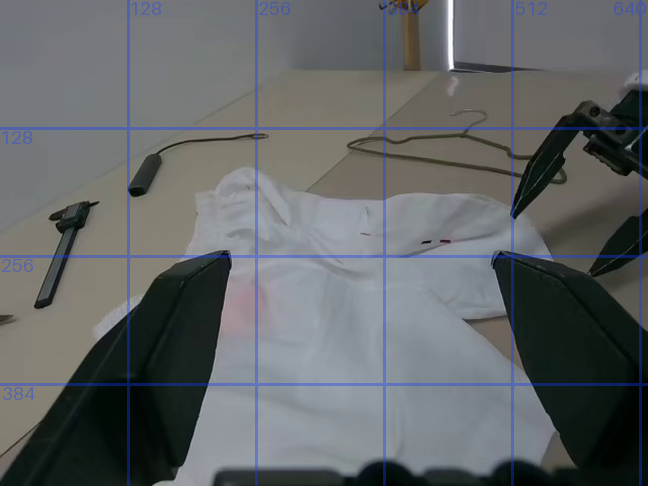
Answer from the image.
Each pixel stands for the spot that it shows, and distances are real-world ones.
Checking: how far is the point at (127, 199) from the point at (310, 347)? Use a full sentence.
As the crow flies, the point at (127, 199) to the point at (310, 347) is 43.1 centimeters.

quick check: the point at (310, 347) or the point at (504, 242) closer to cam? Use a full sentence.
Looking at the point at (310, 347) and the point at (504, 242), what sits nearer the lens is the point at (310, 347).

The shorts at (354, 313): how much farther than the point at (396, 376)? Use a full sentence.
Seen from the camera, the shorts at (354, 313) lie further off than the point at (396, 376) by about 4.6 centimeters.

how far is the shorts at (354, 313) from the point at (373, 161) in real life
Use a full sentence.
Taking depth into account, the point at (373, 161) and the shorts at (354, 313) are 28.1 centimeters apart.

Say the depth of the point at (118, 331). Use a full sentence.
The picture puts the point at (118, 331) at a depth of 6.8 centimeters.

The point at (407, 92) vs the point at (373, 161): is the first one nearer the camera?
no

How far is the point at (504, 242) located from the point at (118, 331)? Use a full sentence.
The point at (504, 242) and the point at (118, 331) sit about 33.9 centimeters from each other.

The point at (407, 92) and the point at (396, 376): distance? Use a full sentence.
The point at (396, 376) lies at a distance from the point at (407, 92) of about 59.0 centimeters.

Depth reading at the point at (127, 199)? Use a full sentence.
The point at (127, 199) has a depth from the camera of 58.7 centimeters.

